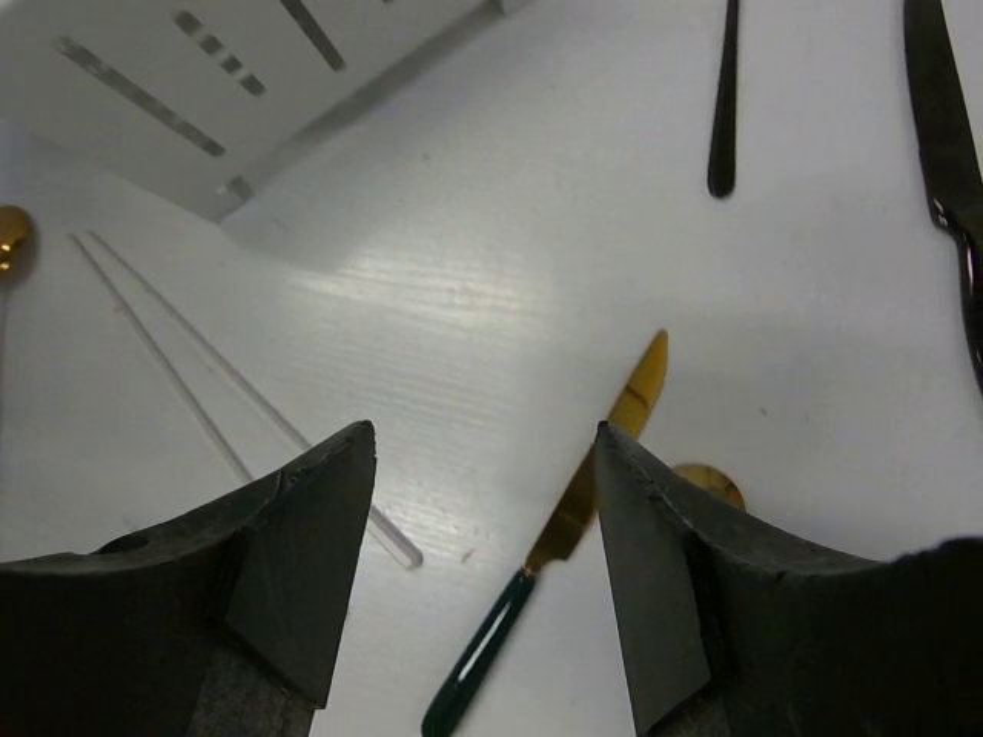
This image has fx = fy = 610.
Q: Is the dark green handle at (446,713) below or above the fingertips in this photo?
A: In the photo, the dark green handle at (446,713) is below the fingertips.
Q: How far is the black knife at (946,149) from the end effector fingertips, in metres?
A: About 0.228 m straight-line.
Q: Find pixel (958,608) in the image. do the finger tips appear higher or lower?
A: In the image, the finger tips appear higher than pixel (958,608).
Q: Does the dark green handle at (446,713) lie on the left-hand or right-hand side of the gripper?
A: My answer: left.
